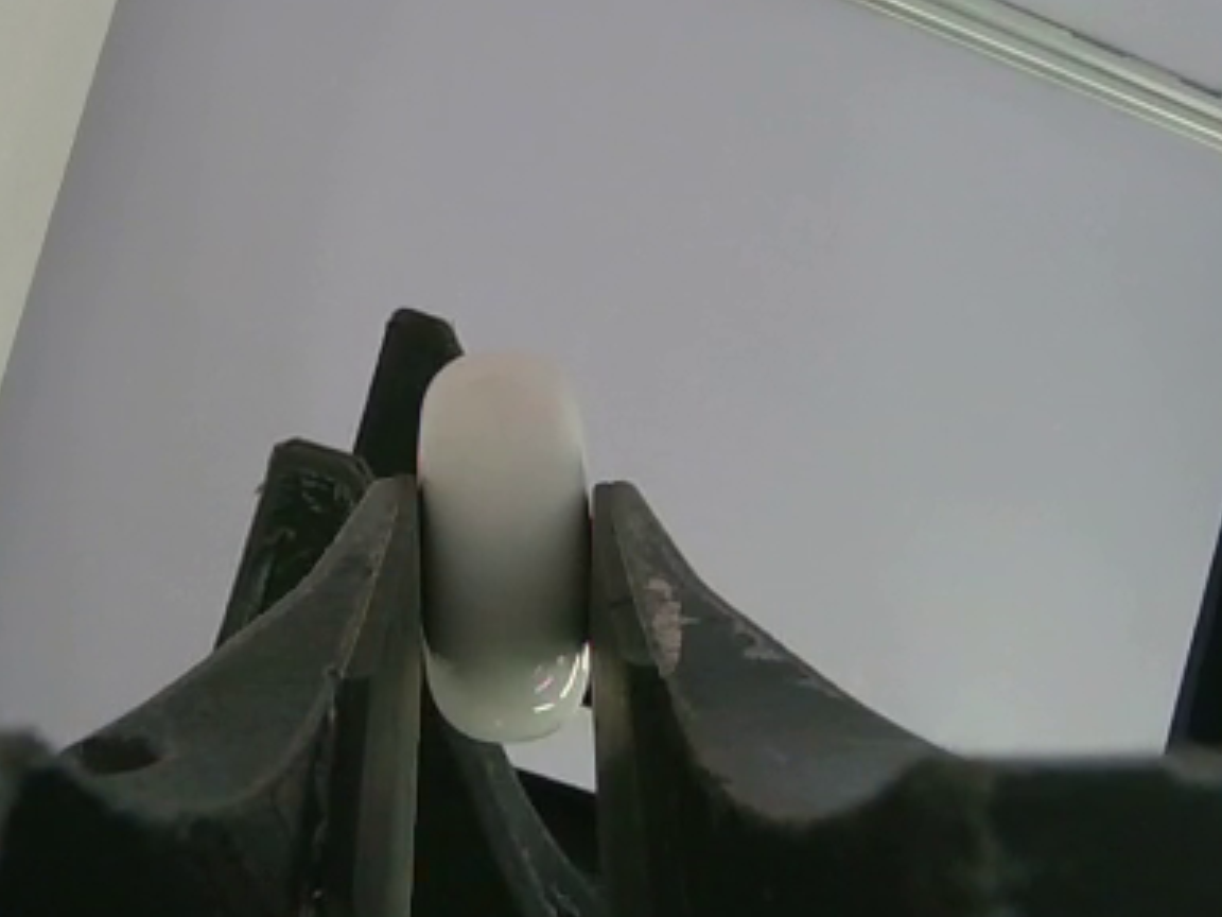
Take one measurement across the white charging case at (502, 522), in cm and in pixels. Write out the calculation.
Actual span ≈ 4.5 cm
Endpoints: (502, 355), (502, 743)
Span in pixels = 743 - 355 = 388 px
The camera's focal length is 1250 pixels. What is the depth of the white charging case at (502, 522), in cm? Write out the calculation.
Distance = focal length * actual span / span in pixels = 1250 * 4.5 / 388 = 14.5 cm
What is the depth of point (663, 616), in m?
0.10
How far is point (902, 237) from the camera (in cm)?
90.6
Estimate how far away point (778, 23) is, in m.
0.88
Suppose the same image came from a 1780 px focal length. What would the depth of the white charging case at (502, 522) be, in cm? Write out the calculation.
Distance = focal length * actual span / span in pixels = 1780 * 4.5 / 388 = 20.6 cm
